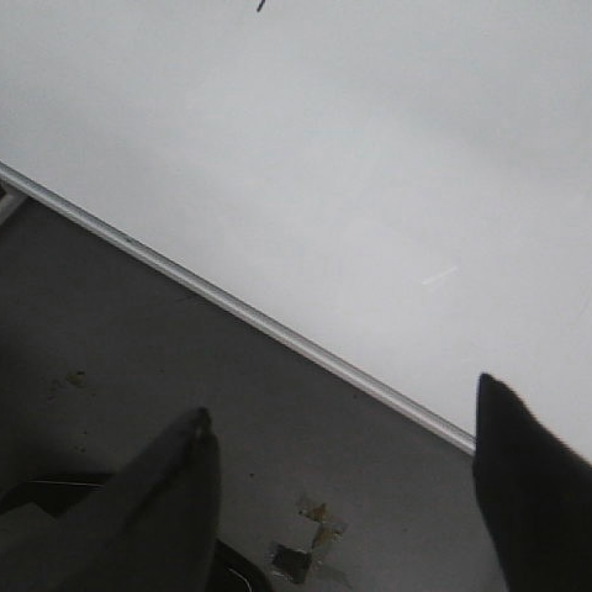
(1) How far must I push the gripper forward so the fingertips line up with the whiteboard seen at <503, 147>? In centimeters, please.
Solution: 27.2 cm.
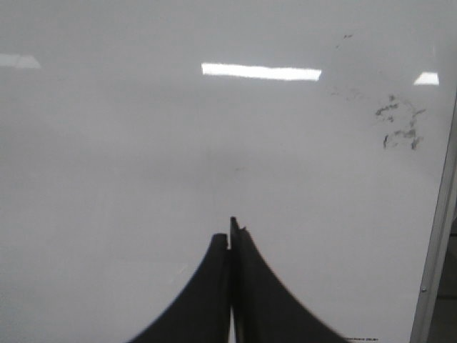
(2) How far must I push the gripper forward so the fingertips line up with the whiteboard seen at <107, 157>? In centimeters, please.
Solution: 26.4 cm.
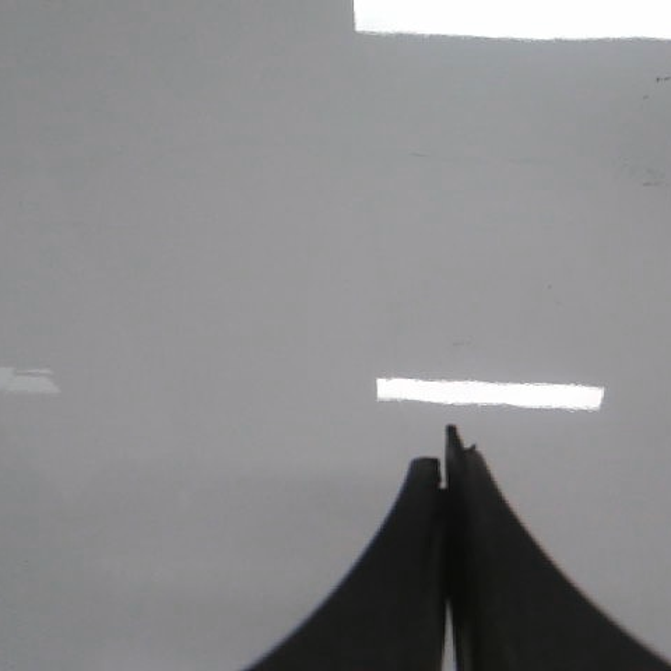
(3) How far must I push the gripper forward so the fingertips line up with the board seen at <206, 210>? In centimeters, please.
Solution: 24.8 cm.
